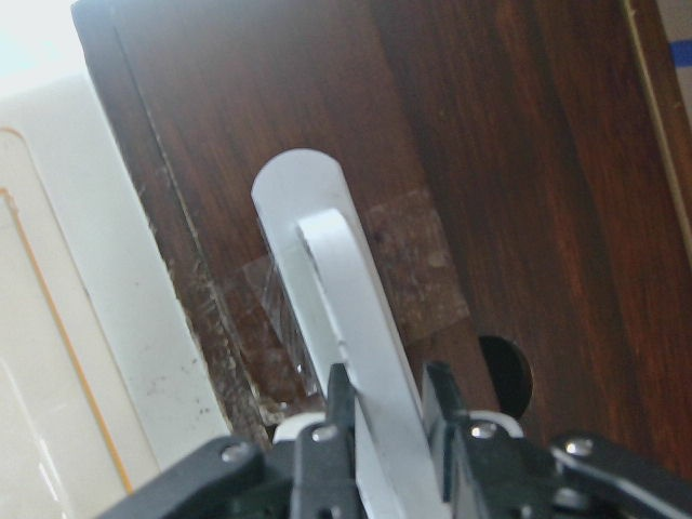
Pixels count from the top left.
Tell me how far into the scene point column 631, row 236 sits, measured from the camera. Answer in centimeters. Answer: About 19.8cm from the camera.
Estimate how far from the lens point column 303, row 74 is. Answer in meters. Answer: About 0.174m.
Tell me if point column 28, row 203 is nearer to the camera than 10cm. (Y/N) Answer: N
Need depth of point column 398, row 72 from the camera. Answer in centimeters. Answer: Around 18.0cm.
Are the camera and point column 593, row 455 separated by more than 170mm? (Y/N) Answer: N
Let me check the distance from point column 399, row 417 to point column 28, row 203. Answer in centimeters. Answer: I'd say 13.9cm.
